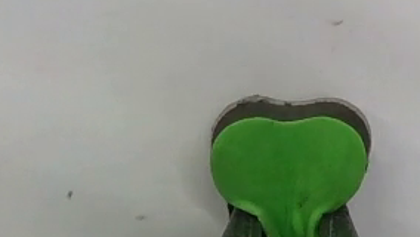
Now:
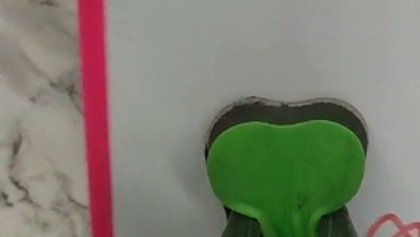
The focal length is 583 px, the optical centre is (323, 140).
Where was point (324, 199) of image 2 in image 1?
moved
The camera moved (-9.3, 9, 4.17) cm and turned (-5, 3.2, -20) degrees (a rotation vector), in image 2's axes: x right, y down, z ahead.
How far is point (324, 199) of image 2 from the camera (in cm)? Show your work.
Same point in image 1: it moved, so can't triangulate
Depth ≈ 12.9 cm
